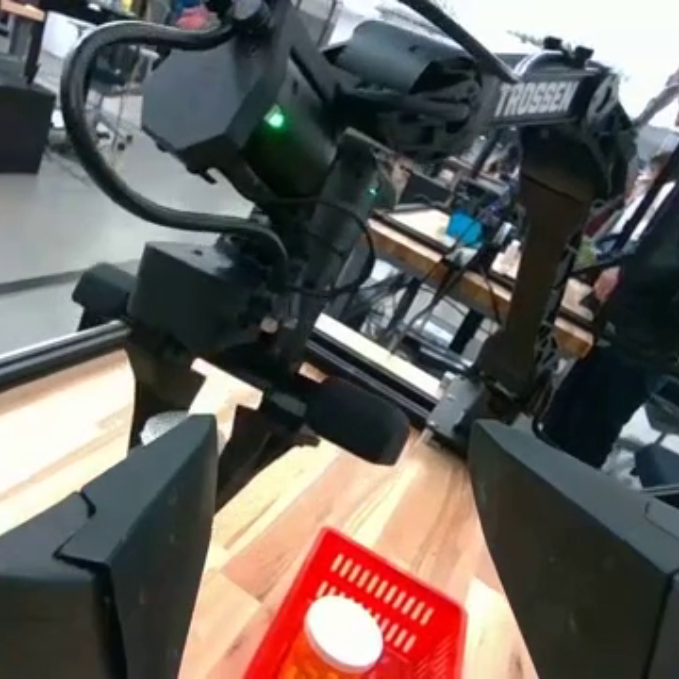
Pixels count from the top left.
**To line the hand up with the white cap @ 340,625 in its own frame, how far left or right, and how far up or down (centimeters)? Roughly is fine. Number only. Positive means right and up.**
[1, -21]

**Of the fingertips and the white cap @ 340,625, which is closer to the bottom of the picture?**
the white cap @ 340,625

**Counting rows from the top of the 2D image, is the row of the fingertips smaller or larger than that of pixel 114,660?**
smaller

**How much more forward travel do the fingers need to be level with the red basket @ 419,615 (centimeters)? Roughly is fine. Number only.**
24

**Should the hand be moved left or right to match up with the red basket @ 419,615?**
right

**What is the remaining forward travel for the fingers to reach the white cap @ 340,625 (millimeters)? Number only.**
175

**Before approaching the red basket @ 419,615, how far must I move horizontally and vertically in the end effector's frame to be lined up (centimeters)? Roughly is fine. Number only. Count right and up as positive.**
[7, -26]

